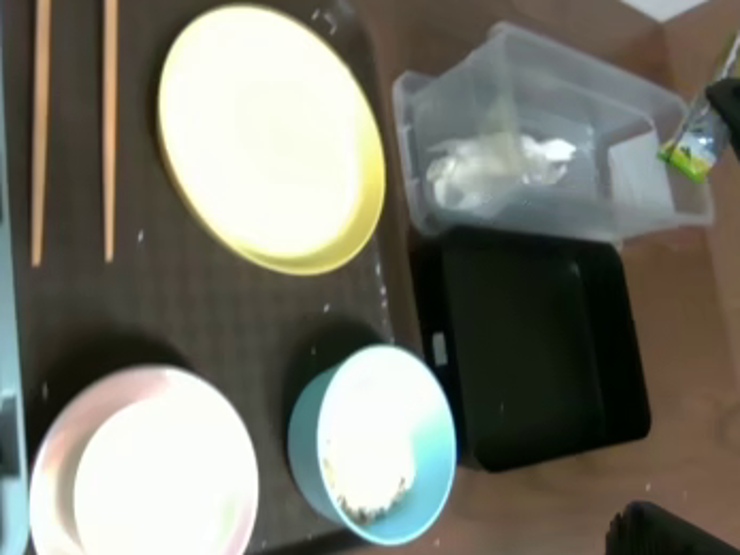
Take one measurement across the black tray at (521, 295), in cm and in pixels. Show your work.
True size ~ 19.6 cm
Edges: (510, 234), (552, 458)
Size in the image = sqrt((552 - 510)**2 + (458 - 234)**2) = 228 px
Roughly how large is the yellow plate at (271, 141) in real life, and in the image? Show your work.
True size ~ 18.5 cm
Edges: (206, 13), (333, 267)
Size in the image = sqrt((333 - 206)**2 + (267 - 13)**2) = 284 px
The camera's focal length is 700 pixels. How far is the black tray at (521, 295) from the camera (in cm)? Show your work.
Distance from the camera = focal length * true size / size in the image = 700 * 19.6 / 228 = 60.2 cm
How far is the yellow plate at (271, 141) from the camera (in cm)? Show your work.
Distance from the camera = focal length * true size / size in the image = 700 * 18.5 / 284 = 45.6 cm
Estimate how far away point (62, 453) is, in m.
0.324
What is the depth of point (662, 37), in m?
0.931
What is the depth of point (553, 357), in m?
0.625
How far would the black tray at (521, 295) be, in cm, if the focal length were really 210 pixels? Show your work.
Distance from the camera = focal length * true size / size in the image = 210 * 19.6 / 228 = 18.1 cm
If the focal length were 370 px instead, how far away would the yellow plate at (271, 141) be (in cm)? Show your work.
Distance from the camera = focal length * true size / size in the image = 370 * 18.5 / 284 = 24.1 cm
